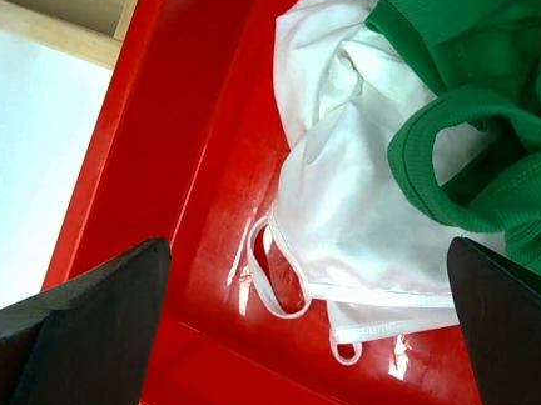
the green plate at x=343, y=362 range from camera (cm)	not in view
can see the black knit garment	no
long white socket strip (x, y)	not found
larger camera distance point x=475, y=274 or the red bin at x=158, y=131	red bin at x=158, y=131
